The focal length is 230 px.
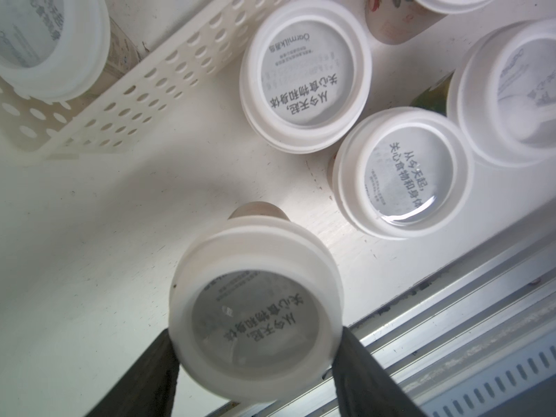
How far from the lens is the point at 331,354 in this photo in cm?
8.4

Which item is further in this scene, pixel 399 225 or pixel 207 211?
pixel 207 211

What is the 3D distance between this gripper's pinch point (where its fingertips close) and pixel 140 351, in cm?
19.7

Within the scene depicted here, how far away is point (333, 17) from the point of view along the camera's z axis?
11.9cm

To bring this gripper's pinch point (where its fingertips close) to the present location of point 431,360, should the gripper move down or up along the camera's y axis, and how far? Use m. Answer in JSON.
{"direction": "down", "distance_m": 0.087}

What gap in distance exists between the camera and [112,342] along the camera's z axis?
21.7cm

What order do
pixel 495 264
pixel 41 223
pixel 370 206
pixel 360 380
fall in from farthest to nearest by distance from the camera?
pixel 495 264
pixel 41 223
pixel 370 206
pixel 360 380

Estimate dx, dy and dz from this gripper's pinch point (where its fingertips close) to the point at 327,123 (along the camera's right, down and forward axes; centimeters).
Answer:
(3.4, -9.1, 3.0)

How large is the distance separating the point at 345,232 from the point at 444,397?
18.3 centimetres

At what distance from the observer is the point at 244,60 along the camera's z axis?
123 mm

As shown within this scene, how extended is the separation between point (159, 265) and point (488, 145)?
24.7 centimetres

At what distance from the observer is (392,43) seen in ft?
0.620

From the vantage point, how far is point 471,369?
240 millimetres

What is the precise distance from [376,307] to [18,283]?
341 millimetres

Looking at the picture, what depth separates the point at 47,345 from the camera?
21.4 cm

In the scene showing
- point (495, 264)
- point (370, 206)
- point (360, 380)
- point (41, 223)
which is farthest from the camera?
point (495, 264)

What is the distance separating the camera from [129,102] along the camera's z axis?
0.428 feet

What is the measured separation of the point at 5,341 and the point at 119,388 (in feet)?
0.934

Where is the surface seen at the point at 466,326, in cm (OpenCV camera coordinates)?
(17.5, 10.4, 23.8)

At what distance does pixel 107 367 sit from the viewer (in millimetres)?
221

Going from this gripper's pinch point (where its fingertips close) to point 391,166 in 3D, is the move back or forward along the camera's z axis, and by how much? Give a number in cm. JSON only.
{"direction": "forward", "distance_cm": 4.6}

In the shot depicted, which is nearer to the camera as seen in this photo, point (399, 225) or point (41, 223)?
point (399, 225)

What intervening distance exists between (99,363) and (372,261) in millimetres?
282

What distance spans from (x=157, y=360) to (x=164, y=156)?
6.37 inches

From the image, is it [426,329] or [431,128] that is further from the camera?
[426,329]

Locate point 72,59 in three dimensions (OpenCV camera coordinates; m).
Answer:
(-0.107, -0.072, 0.111)

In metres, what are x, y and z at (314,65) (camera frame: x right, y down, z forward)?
(0.019, -0.073, 0.129)
